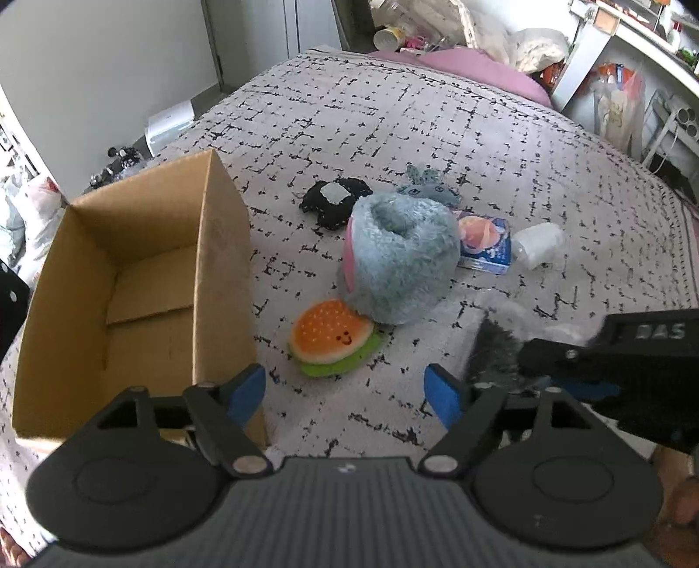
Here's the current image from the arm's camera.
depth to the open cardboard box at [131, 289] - 25.4 cm
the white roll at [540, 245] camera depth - 21.7 cm
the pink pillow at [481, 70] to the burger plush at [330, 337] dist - 56.5 cm
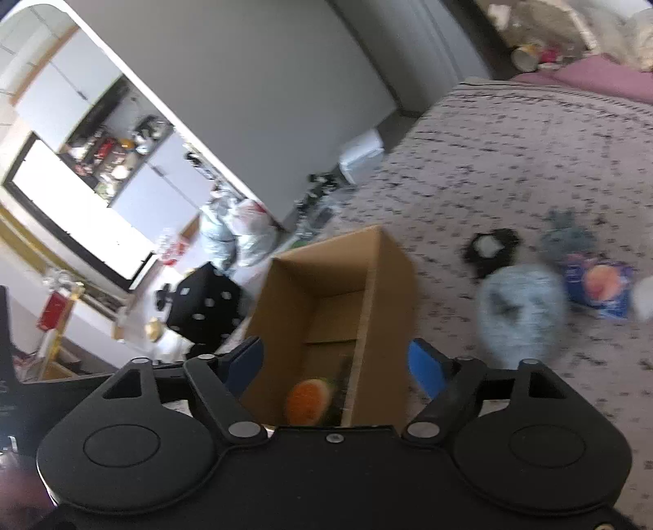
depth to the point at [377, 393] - 21.4 cm
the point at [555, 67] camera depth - 40.9 cm
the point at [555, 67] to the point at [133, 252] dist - 321.3 cm
